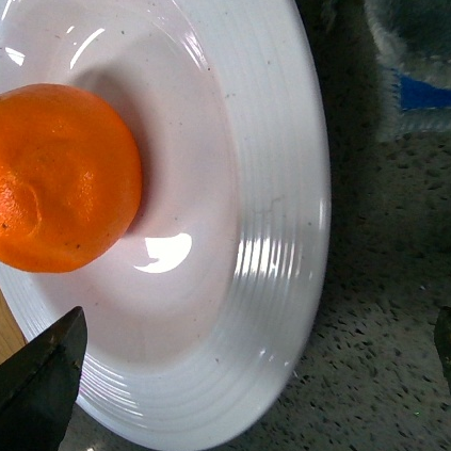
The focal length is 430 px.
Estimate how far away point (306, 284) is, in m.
0.103
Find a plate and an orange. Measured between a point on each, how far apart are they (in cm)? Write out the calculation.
Plate: at (200, 303), depth ≈ 15.8 cm
Orange: at (47, 159), depth ≈ 14.1 cm
Offset in the image plane ≈ 7.2 cm
Depth offset = 15.8 - 14.1 = 1.7 cm
Distance = √(offset in the image plane² + depth offset²) = √(7.2² + 1.7²) = 7.4 cm
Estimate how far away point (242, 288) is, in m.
0.122
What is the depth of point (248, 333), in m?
0.123
